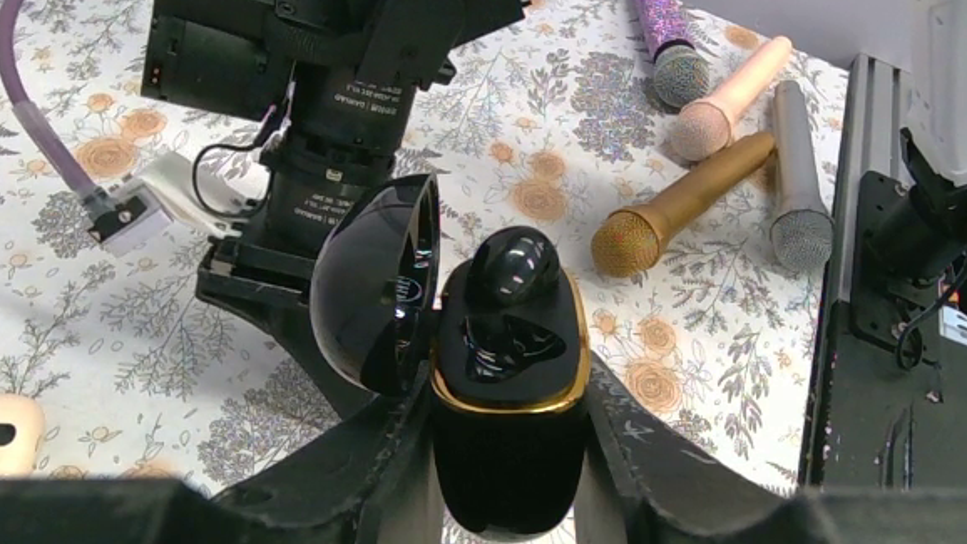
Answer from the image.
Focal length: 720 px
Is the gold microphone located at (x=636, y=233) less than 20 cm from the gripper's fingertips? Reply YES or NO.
NO.
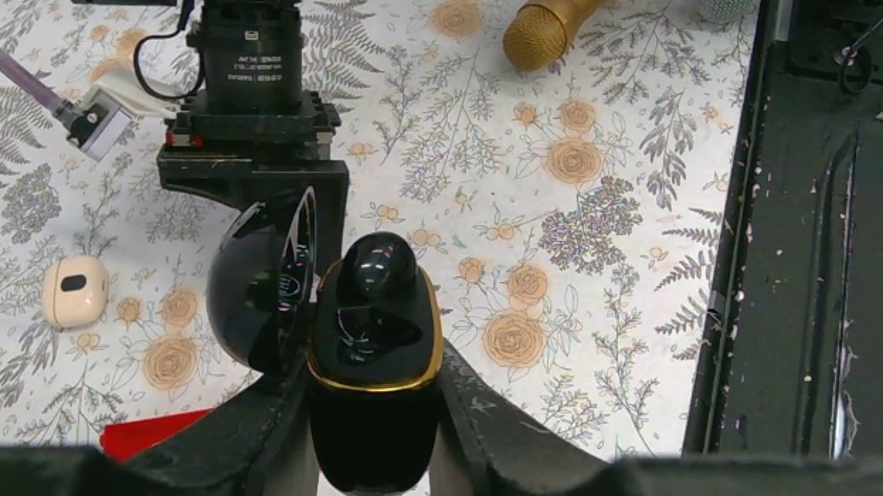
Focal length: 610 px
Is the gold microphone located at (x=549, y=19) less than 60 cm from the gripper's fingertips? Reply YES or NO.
YES.
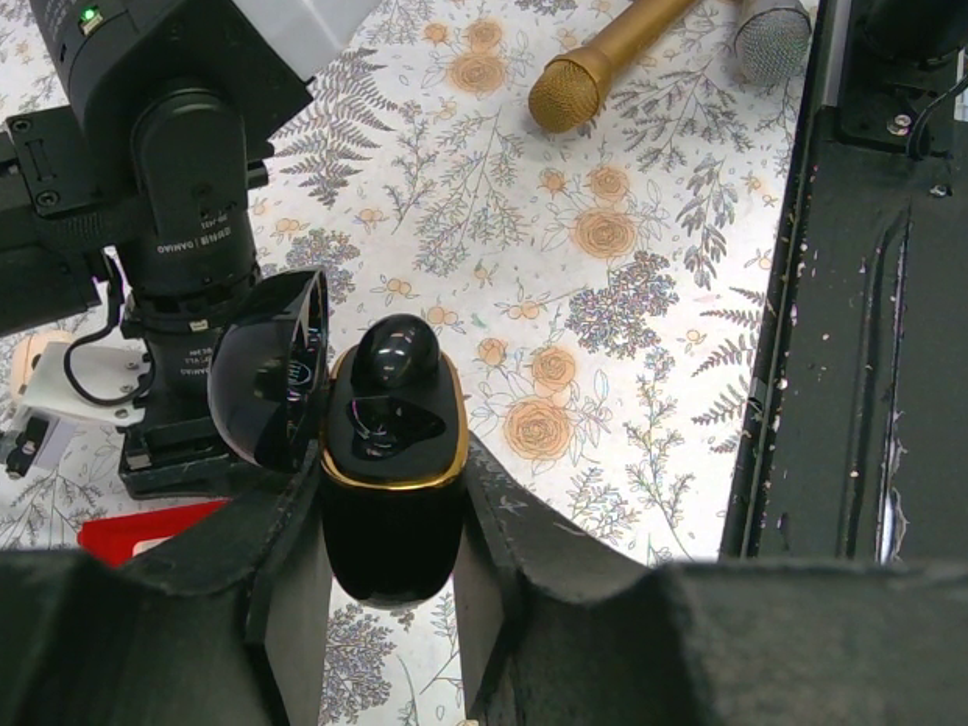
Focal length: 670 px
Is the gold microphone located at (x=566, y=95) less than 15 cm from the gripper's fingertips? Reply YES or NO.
NO.
